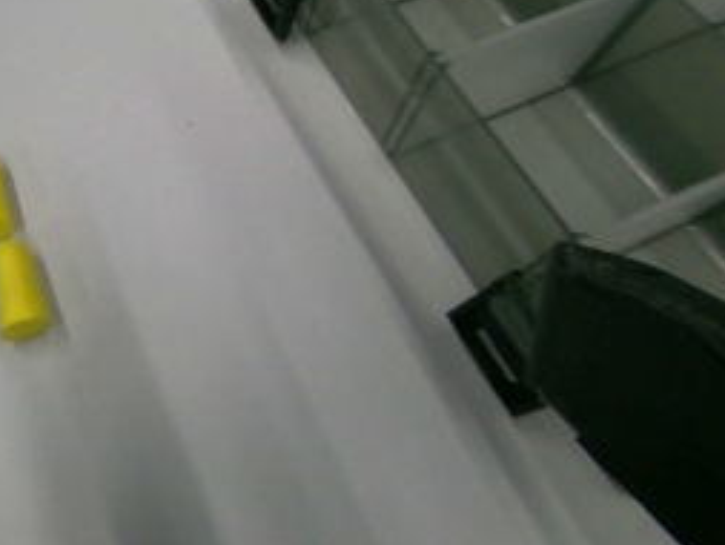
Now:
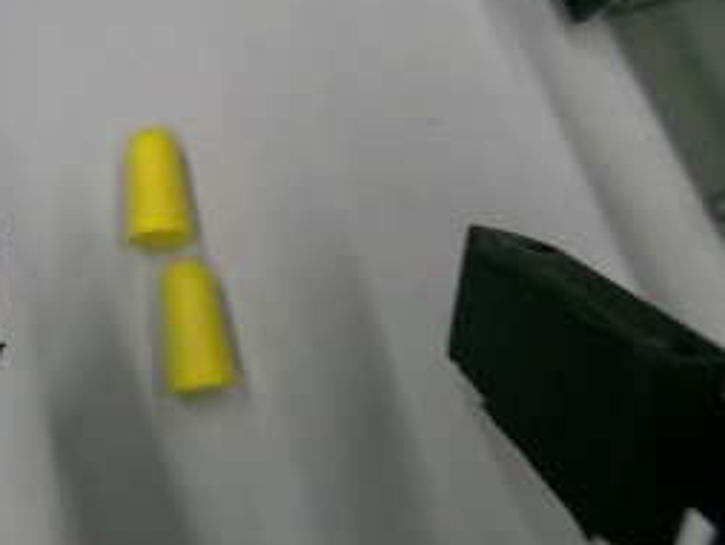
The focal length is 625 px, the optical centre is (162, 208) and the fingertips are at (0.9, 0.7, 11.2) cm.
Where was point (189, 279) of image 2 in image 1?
[9, 254]
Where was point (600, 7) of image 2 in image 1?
[292, 29]
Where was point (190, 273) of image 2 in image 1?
[11, 250]
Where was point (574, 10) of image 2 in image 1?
[276, 33]
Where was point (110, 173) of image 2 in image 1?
out of view
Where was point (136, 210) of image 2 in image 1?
out of view
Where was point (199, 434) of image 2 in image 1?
[29, 367]
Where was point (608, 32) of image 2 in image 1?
[310, 47]
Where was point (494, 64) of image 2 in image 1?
[232, 78]
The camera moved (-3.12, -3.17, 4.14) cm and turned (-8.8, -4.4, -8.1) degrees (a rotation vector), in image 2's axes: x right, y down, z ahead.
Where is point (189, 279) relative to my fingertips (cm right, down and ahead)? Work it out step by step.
Same point in image 1: (9, 254)
Lens distortion: small
Without the rotation = (9, 254) rotated by (8.8, 4.4, 8.1) degrees = (60, 140)
Shift in y = 140 - 279 = -139 px
Pixels from centre = 140 - 208 = -68 px
Depth = (focal length × move down - pixels from centre × move ahead) / shift = (625 × (-3.17) - (-68) × 4.14) / (-139) = (-1981.25 - (-281.52)) / (-139) = -1699.73 / (-139) = 12.2 cm
Right of the camera = (x - centre x) × depth / focal length = (189 - 162) × 12.2 / 625 = 0.5 cm
Down from the camera = (y - centre y) × depth / focal length = (279 - 208) × 12.2 / 625 = 1.4 cm
Offset = (right, down, depth) - fingertips = (0.5, 1.4, 12.2) - (0.9, 0.7, 11.2) = (-0.4, 0.7, 1.0) cm
Between the fingers? maybe
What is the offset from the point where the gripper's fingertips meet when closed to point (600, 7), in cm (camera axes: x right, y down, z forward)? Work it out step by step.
Same point in image 1: (292, 29)
Lens distortion: small
Without the rotation = (292, 29) rotated by (8.8, 4.4, 8.1) degrees = (385, -60)
Shift in x = 385 - 600 = -215 px
Pixels from centre = 385 - 162 = 223 px
Depth = (focal length × move right - pixels from centre × move ahead) / shift = (625 × (-3.12) - 223 × 4.14) / (-215) = (-1950 - 923.22) / (-215) = -2873.22 / (-215) = 13.4 cm
Right of the camera = (x - centre x) × depth / focal length = (600 - 162) × 13.4 / 625 = 9.4 cm
Down from the camera = (y - centre y) × depth / focal length = (7 - 208) × 13.4 / 625 = -4.3 cm
Offset = (right, down, depth) - fingertips = (9.4, -4.3, 13.4) - (0.9, 0.7, 11.2) = (8.5, -5.0, 2.2) cm
Between the fingers? no
